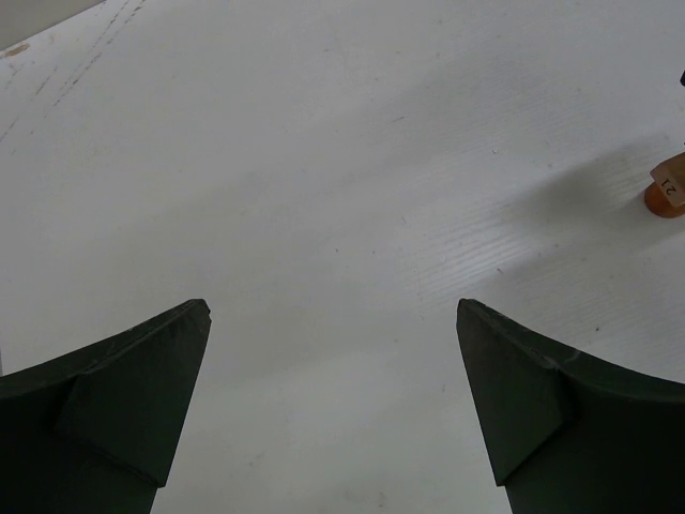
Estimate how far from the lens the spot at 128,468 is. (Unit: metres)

0.098 m.

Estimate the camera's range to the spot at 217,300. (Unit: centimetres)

33.7 cm.

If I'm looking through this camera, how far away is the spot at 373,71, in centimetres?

36.0 cm.

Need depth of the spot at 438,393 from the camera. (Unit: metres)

0.290 m.

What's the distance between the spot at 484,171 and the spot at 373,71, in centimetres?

13.2 cm.

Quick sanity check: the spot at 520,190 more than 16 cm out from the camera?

Yes.

